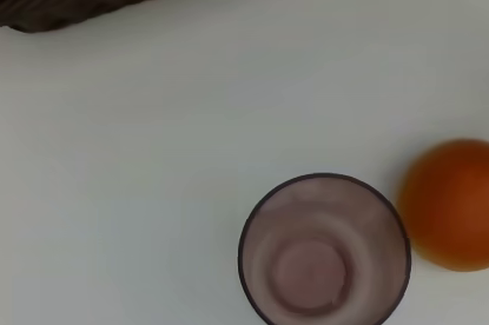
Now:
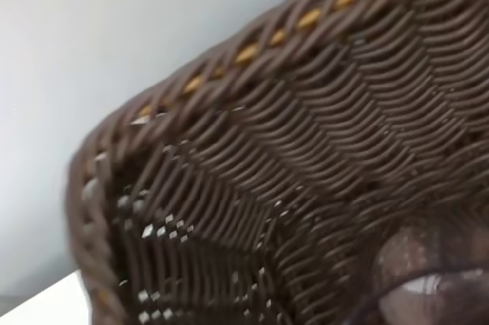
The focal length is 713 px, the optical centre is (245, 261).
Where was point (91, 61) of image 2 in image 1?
out of view
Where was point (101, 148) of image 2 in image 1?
out of view
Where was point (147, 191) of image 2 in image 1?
out of view
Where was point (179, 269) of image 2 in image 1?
out of view
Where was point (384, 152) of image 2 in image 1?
out of view
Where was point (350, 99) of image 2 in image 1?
out of view
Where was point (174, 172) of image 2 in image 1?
out of view
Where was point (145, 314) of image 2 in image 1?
out of view
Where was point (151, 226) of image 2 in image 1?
out of view
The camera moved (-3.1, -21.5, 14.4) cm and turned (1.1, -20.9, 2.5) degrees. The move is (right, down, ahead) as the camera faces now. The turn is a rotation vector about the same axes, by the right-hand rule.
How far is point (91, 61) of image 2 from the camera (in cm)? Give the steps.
Match in image 1: out of view, so can't triangulate
Depth ~ 24.5 cm
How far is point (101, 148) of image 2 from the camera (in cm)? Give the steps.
Match in image 1: out of view, so can't triangulate
Depth ~ 21.4 cm
